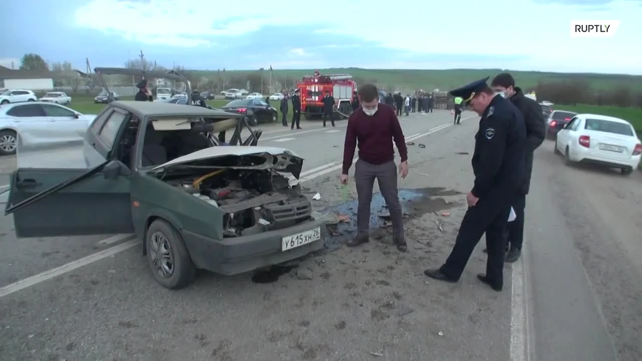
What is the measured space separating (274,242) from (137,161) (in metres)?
1.60

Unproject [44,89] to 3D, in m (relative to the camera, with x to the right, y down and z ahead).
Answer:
(-44.23, -14.50, 69.62)

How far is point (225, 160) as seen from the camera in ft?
15.4

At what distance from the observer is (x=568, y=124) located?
42.3 feet

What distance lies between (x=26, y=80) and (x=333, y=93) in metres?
70.9

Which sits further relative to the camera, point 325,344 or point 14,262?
point 14,262

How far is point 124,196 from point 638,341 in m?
4.54

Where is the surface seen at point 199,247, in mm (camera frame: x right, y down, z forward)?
(-1005, 553, 3590)

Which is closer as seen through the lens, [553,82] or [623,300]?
[623,300]

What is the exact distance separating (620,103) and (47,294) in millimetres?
59632

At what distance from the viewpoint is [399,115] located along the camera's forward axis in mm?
36750

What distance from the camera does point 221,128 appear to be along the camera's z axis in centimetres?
523

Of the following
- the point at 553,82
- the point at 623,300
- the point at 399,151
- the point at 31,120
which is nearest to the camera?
the point at 623,300

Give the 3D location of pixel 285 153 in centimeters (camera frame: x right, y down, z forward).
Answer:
(-37, -28, 452)

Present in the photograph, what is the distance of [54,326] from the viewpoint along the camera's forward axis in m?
3.30

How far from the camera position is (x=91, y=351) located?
3010mm

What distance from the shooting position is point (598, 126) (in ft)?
38.5

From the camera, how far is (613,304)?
152 inches

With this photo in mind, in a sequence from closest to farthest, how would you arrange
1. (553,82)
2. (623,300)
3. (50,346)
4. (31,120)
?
(50,346) → (623,300) → (31,120) → (553,82)

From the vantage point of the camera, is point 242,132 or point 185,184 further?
point 242,132

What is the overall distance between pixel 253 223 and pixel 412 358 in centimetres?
179

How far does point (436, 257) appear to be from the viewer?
4.83 m

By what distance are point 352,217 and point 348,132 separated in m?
1.69
